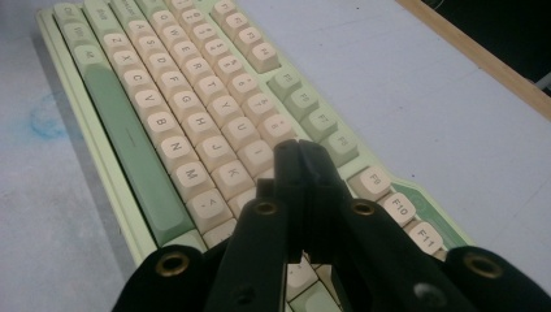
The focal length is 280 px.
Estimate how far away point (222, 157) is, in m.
0.15
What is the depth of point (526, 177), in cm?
23.9
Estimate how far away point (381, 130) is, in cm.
23.4
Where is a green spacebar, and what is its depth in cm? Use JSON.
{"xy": [161, 204], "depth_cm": 13.4}
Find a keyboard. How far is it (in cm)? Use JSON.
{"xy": [190, 94], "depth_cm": 17.2}
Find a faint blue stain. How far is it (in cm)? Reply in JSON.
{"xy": [47, 121], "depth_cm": 17.5}
